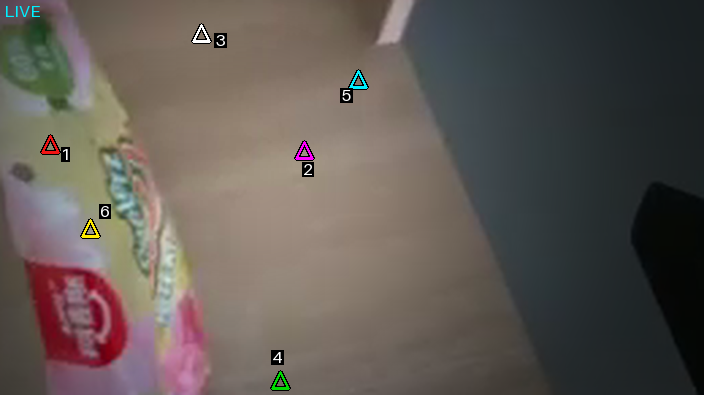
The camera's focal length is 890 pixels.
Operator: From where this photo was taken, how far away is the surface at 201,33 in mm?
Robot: ~564 mm.
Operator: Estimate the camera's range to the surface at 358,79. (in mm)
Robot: ~578 mm.
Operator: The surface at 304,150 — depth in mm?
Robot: ~544 mm.
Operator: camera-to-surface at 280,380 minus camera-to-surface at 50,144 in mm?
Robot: ~176 mm.
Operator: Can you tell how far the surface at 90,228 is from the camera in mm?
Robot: ~290 mm.
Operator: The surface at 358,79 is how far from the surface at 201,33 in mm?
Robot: ~104 mm.
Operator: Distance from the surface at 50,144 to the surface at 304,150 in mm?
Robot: ~258 mm.
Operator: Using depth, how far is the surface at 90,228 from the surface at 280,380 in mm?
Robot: ~210 mm.
